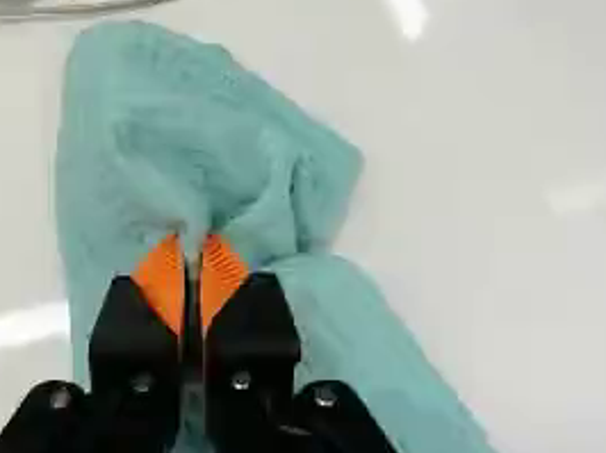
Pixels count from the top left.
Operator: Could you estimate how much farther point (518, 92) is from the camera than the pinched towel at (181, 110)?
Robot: 0.055 meters
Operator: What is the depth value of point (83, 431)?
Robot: 0.120 meters
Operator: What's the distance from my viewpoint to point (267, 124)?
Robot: 0.218 meters
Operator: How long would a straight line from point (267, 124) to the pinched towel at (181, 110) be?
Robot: 0.036 meters
